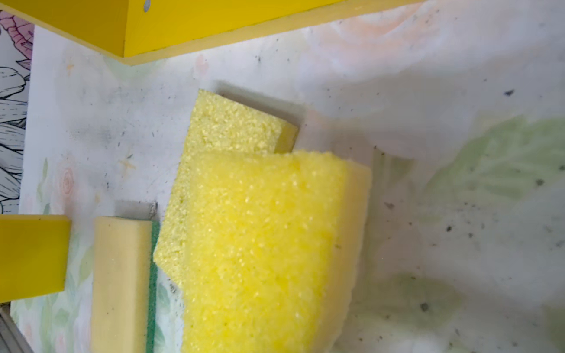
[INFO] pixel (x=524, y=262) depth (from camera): 10.6 centimetres
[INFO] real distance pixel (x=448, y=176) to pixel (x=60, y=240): 39.2 centimetres
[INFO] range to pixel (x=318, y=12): 16.1 centimetres
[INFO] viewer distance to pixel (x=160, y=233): 20.9 centimetres
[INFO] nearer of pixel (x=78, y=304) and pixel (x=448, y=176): pixel (x=448, y=176)
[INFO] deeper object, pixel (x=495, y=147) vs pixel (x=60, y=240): pixel (x=60, y=240)
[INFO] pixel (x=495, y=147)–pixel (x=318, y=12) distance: 10.3 centimetres
